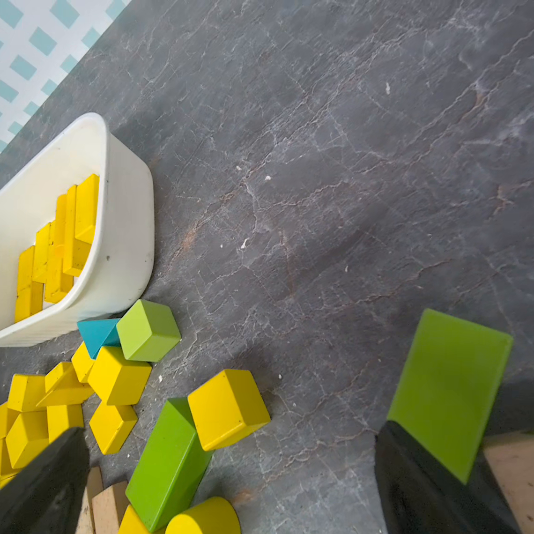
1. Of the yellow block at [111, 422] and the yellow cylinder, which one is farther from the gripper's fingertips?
yellow block
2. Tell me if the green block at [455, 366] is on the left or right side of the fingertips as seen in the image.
right
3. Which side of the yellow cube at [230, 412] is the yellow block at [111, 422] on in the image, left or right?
left
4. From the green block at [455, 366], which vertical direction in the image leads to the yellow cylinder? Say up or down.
down
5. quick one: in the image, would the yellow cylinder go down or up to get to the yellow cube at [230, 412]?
up
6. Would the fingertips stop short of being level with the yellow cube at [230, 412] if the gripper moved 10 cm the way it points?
no
